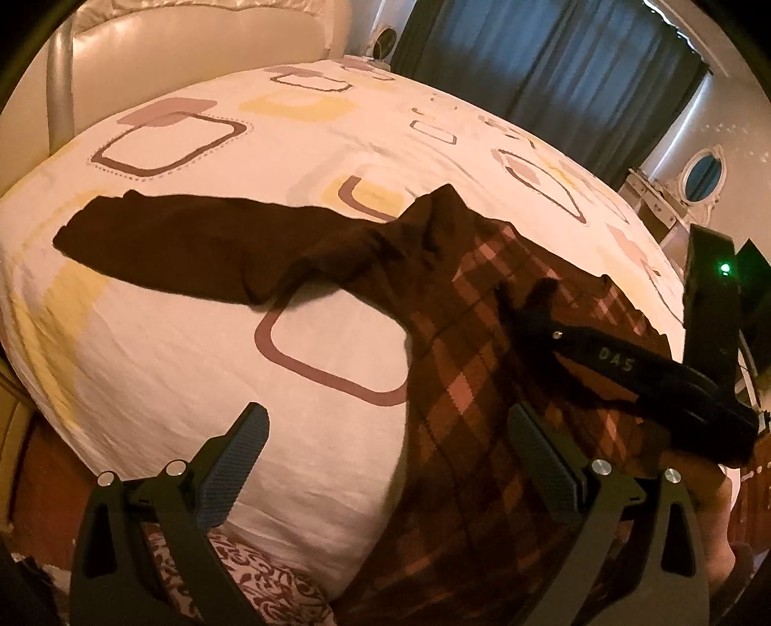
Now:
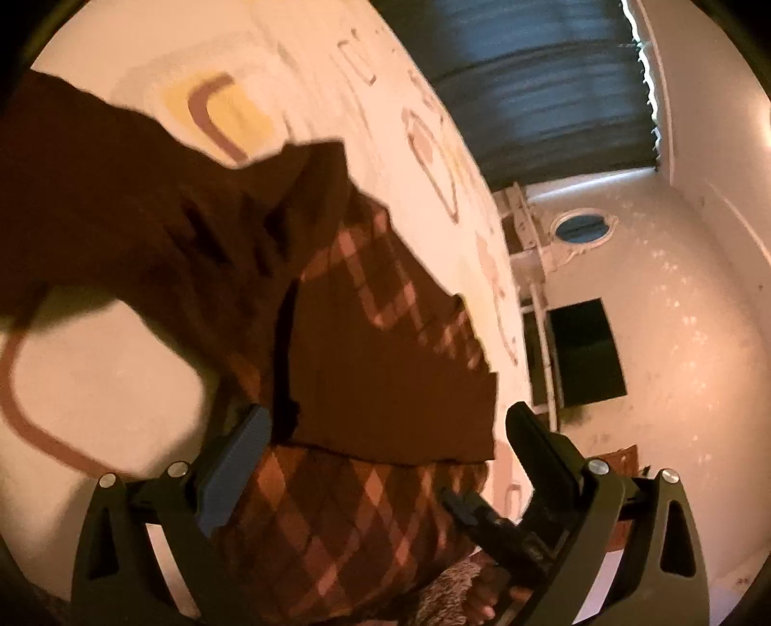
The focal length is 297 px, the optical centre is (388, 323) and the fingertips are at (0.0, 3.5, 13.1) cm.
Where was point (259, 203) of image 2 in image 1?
[414, 227]
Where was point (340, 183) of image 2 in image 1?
[460, 209]
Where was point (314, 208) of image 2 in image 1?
[450, 228]
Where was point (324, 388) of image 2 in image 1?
[495, 336]
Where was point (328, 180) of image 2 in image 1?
[451, 209]
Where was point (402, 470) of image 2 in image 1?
[580, 409]
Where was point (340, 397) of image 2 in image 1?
[510, 343]
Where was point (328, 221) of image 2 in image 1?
[463, 233]
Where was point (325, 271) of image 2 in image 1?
[476, 266]
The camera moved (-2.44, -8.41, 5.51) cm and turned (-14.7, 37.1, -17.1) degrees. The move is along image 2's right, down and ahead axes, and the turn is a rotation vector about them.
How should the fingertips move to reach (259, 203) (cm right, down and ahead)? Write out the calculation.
Match in image 1: (414, 227)
Lens distortion: too large to triangulate
Depth ≈ 12.1 cm
Right of the camera ≈ -6.0 cm
Down from the camera ≈ -5.6 cm
Offset = (right, down, depth) - fingertips = (-6.0, -5.6, 12.1) - (0.0, 3.5, 13.1) = (-6.0, -9.1, -1.0) cm
Would the fingertips close on that exact spot? no
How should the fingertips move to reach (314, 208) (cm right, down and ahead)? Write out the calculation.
Match in image 1: (450, 228)
Lens distortion: small
Corrected for the turn = (450, 228) rotated by (14.7, -37.1, 17.1) degrees = (290, 121)
Disparity in y = 121 - 208 = -87 px
Pixels from centre = 121 - 323 = -202 px
Depth = (focal length × move down - pixels from centre × move ahead) / disparity = (297 × (-8.41) - (-202) × 5.51) / (-87) = (-2497.77 - (-1113.02)) / (-87) = -1384.75 / (-87) = 15.9 cm
Right of the camera ≈ -4.3 cm
Down from the camera ≈ -6.7 cm
Offset = (right, down, depth) - fingertips = (-4.3, -6.7, 15.9) - (0.0, 3.5, 13.1) = (-4.3, -10.2, 2.8) cm
Would the fingertips close on that exact spot? no
